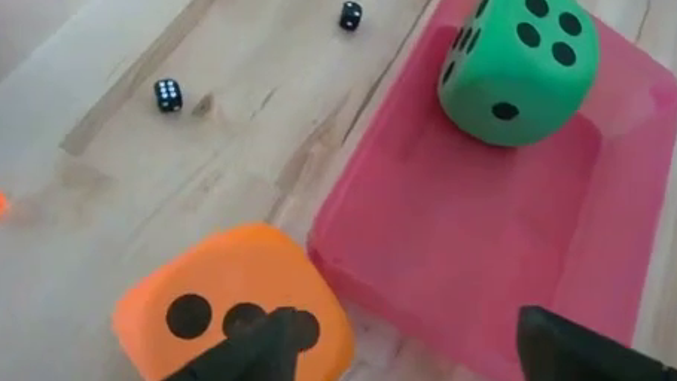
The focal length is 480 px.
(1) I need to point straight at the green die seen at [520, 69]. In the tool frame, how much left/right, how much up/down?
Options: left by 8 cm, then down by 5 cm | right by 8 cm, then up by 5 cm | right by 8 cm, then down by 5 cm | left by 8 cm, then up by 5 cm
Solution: right by 8 cm, then up by 5 cm
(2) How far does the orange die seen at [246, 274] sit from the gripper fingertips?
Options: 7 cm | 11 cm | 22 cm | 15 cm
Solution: 11 cm
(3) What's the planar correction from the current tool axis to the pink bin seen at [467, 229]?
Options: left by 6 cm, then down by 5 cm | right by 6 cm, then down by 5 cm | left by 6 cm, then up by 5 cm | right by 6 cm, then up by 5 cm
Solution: right by 6 cm, then down by 5 cm
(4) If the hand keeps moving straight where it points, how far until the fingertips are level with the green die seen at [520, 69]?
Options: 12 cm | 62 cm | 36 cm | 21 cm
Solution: 21 cm
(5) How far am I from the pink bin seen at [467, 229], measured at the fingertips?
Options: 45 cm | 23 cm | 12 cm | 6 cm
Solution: 23 cm
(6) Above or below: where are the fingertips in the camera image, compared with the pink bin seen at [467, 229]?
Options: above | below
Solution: below
